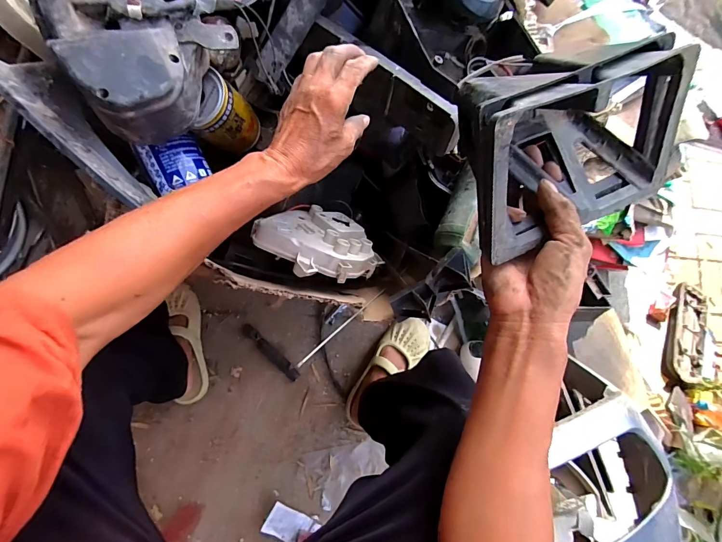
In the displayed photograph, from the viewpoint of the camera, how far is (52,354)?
204 millimetres

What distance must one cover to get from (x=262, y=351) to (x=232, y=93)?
1.736ft

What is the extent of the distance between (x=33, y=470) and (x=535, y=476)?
30.6cm

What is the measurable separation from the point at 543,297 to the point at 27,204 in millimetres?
970

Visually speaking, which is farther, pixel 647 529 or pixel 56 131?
pixel 647 529

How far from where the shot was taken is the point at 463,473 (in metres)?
0.285

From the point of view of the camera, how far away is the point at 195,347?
0.724 metres

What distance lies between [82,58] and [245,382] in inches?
24.59

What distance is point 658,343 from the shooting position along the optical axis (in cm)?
117.3

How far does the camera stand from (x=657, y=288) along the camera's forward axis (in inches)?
46.73

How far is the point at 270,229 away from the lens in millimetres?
417

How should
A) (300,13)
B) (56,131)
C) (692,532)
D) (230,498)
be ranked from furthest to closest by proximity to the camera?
1. (692,532)
2. (230,498)
3. (300,13)
4. (56,131)

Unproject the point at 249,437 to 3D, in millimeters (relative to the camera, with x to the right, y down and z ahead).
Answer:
(-229, 340, 757)

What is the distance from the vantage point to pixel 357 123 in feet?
1.231

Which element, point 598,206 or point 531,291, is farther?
point 598,206

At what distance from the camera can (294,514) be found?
72.7 centimetres

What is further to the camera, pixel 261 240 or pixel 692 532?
pixel 692 532

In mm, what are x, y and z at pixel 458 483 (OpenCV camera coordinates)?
(76, 165, 287)

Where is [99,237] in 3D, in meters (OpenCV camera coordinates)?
(-0.179, -0.023, 0.253)

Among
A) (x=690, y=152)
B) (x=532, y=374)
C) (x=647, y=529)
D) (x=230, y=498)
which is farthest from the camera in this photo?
(x=690, y=152)

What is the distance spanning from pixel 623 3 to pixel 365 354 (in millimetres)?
847

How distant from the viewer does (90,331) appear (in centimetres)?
24.7

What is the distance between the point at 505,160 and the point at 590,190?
0.119 meters
